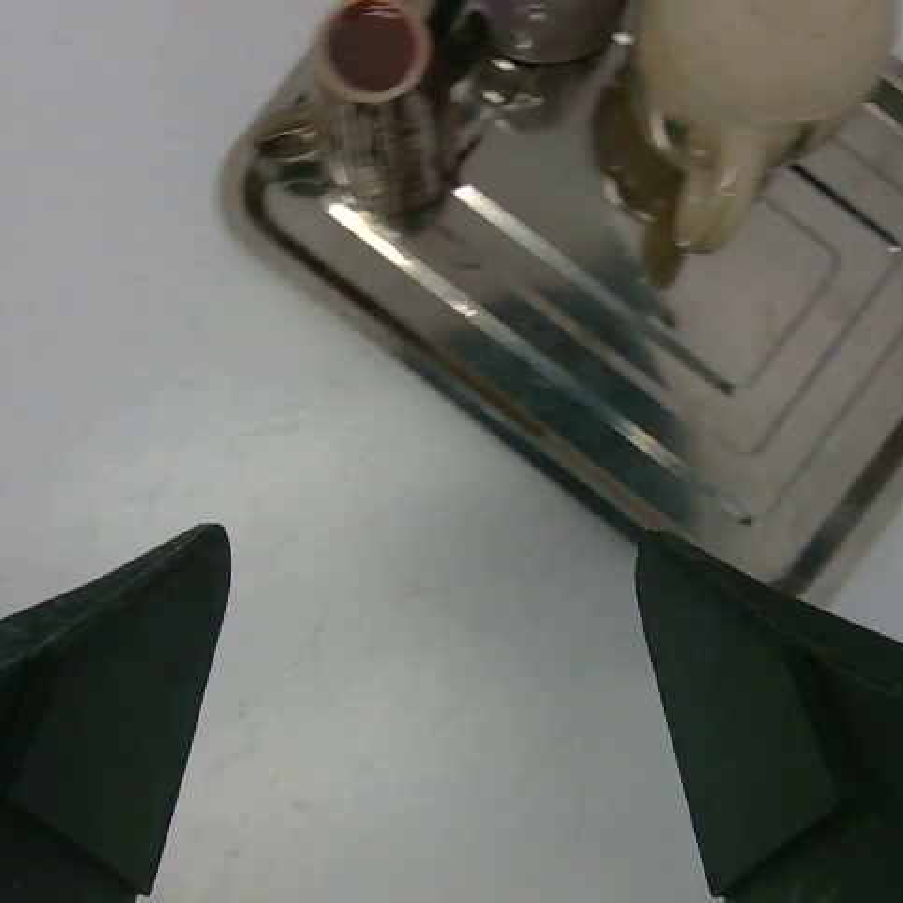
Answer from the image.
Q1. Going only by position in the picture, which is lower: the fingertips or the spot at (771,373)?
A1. the fingertips

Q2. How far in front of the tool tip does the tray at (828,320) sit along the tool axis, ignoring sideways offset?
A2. ~19 cm

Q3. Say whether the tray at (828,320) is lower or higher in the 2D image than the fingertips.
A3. higher

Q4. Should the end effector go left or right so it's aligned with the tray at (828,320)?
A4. right

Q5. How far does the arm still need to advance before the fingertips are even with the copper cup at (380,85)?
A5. ~19 cm

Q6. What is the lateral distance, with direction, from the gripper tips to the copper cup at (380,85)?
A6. left: 2 cm

